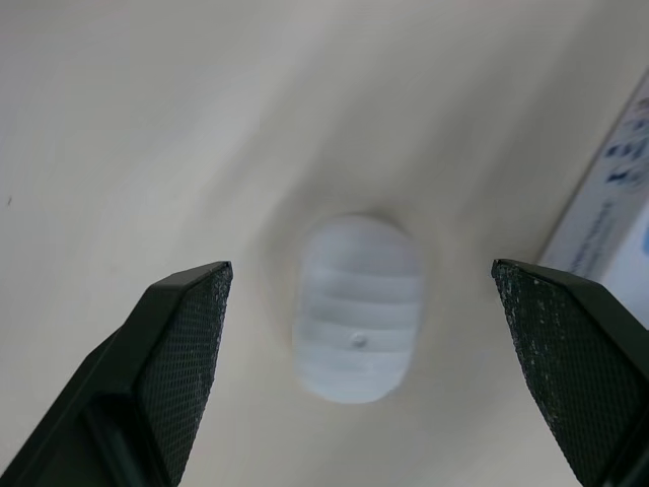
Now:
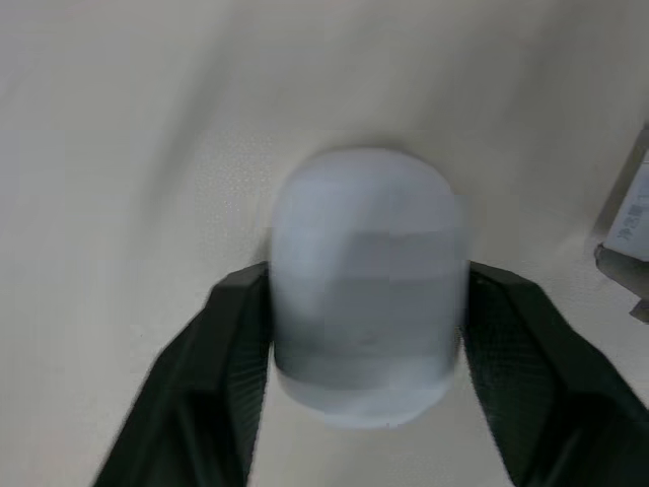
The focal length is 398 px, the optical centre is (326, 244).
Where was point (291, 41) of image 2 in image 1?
[337, 132]
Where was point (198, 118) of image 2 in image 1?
[262, 172]
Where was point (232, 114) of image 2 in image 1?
[287, 173]
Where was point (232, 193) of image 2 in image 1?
[278, 228]
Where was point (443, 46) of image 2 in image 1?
[438, 151]
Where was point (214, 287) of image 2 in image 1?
on the gripper
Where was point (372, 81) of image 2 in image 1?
[387, 167]
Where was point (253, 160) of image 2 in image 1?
[297, 208]
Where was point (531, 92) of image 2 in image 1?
[492, 191]
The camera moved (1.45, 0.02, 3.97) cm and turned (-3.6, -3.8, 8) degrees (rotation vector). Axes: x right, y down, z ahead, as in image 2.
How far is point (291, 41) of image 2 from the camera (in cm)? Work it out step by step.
Same point in image 1: (337, 132)
Lens distortion: small
With the camera's turn undone = (337, 132) rotated by (3.6, 3.8, -8) degrees = (346, 102)
Disparity in y = 102 - 41 = 61 px
Pixels from centre = 102 - 244 = -142 px
Depth = (focal length × move down - pixels from centre × move ahead) / disparity = (398 × 0.02 - (-142) × 3.97) / 61 = (7.96 - (-563.74)) / 61 = 571.7 / 61 = 9.4 cm
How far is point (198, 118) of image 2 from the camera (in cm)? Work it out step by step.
Same point in image 1: (262, 172)
Lens distortion: small
With the camera's turn undone = (262, 172) rotated by (3.6, 3.8, -8) degrees = (277, 155)
Disparity in x = 277 - 198 = 79 px
Pixels from centre = 277 - 326 = -49 px
Depth = (focal length × move right - pixels from centre × move ahead) / disparity = (398 × 1.45 - (-49) × 3.97) / 79 = (577.1 - (-194.53)) / 79 = 771.63 / 79 = 9.8 cm
